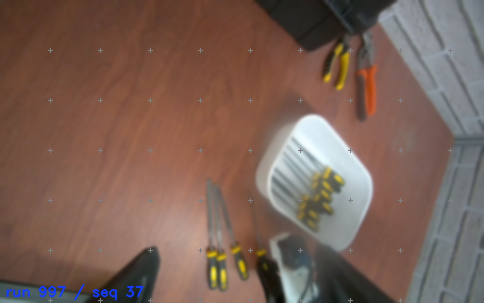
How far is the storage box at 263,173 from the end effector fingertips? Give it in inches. 7.5 in
